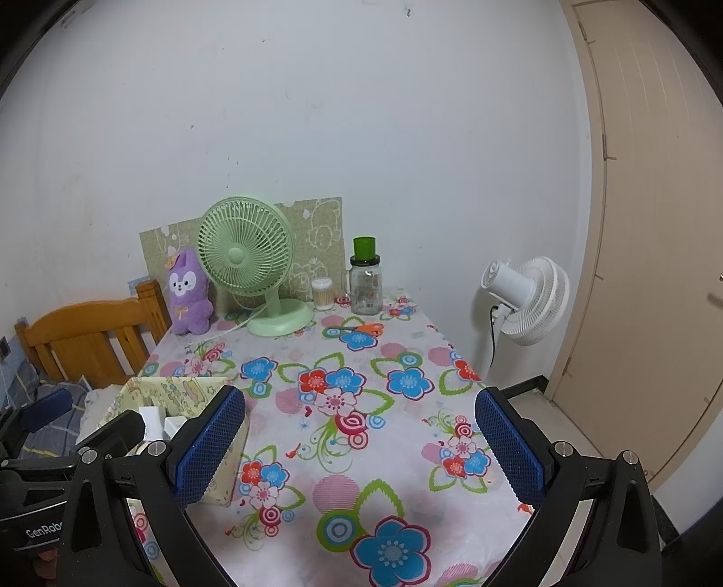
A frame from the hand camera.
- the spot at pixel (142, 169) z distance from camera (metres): 0.52
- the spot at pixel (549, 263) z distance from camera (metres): 0.69
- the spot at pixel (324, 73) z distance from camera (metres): 0.53
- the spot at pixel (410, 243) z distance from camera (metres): 0.79
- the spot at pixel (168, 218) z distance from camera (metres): 0.61
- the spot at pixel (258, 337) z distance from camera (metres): 0.62
